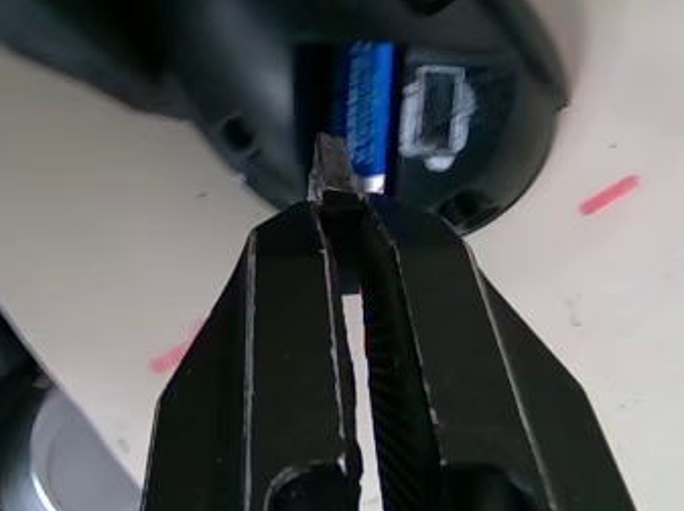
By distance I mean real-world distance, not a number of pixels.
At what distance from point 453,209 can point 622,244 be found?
0.129ft

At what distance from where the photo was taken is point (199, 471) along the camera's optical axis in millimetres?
62

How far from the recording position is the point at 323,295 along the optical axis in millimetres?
76

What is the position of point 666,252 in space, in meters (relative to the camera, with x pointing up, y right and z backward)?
(0.001, 0.064, -0.167)

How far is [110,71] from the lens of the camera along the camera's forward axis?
0.467 ft

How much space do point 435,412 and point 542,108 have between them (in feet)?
0.30

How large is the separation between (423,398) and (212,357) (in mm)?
19

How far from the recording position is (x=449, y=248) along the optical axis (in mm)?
81

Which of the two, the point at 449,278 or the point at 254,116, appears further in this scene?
the point at 254,116

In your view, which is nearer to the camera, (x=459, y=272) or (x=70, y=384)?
(x=459, y=272)

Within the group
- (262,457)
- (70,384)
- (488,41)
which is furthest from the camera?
(70,384)

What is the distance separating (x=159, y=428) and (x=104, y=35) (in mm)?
95

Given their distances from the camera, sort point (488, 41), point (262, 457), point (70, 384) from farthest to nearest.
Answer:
1. point (70, 384)
2. point (488, 41)
3. point (262, 457)

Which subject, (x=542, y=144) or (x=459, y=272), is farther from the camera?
(x=542, y=144)

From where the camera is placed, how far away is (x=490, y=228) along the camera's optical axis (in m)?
0.17

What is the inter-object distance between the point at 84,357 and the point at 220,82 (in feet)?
0.34

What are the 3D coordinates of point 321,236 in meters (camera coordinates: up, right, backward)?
(0.002, -0.002, -0.086)

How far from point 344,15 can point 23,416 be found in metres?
0.31

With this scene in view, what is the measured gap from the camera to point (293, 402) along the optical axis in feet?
0.21

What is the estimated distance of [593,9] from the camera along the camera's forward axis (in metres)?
0.15

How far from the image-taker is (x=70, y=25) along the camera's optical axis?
0.437 ft

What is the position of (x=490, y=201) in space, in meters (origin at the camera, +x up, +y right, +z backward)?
(0.010, 0.027, -0.152)

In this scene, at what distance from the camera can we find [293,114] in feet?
0.46
